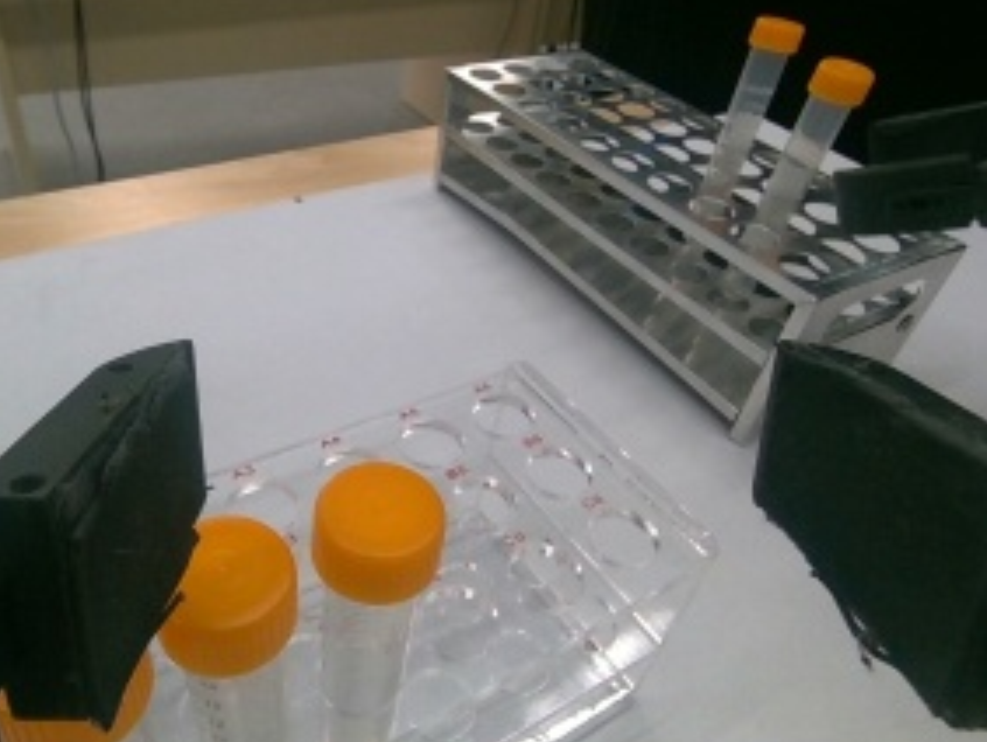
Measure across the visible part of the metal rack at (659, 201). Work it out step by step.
Actual size ~ 25.0 cm
Edge pixels: (443, 133), (886, 359)
Size in the image = sqrt((886 - 443)**2 + (359 - 133)**2) = 497 px
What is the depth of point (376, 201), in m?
0.445
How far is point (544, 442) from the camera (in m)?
0.202
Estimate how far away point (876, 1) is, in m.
1.008
